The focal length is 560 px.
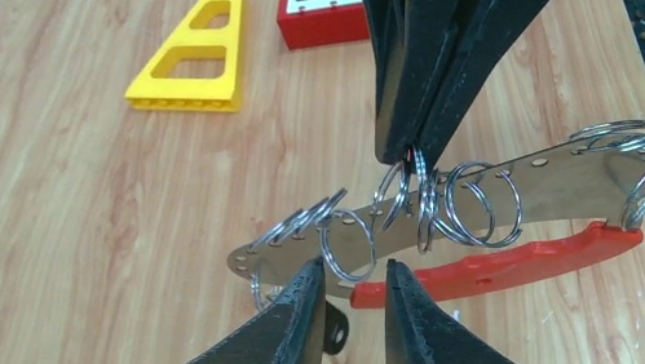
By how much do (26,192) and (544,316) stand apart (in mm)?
388

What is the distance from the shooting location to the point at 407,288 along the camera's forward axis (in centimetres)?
11.9

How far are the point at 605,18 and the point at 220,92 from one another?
284 millimetres

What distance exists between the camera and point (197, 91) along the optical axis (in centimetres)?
43.6

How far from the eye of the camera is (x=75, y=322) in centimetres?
37.3

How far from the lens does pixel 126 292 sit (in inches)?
14.73

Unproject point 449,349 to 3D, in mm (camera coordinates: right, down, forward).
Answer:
(20, 27, 87)

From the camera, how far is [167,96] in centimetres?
44.3

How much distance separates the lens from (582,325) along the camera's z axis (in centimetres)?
28.4

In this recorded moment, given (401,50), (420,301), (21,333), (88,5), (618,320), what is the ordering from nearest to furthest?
(420,301) → (401,50) → (618,320) → (21,333) → (88,5)

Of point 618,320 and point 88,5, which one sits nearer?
point 618,320

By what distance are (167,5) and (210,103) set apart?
5.93 inches

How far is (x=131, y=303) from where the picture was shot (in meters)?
0.368

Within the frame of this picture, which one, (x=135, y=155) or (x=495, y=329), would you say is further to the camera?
(x=135, y=155)

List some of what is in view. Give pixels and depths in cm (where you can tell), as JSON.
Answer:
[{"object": "yellow triangular block", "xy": [189, 54], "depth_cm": 47.5}, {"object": "keyring", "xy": [487, 211]}]

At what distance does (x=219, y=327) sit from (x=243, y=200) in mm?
89

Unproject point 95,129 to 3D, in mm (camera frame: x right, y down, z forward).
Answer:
(-183, -42, 466)

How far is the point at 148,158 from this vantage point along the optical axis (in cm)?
43.4
